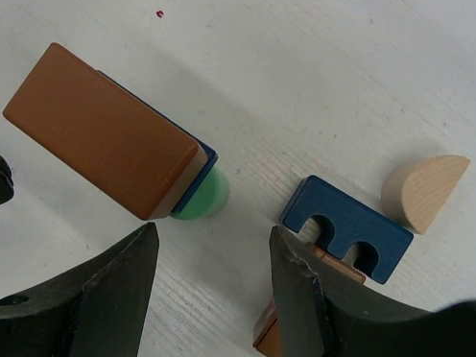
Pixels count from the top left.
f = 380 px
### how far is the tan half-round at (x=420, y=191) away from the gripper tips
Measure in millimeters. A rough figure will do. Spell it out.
One hundred seven millimetres.

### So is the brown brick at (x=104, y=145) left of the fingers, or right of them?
Left.

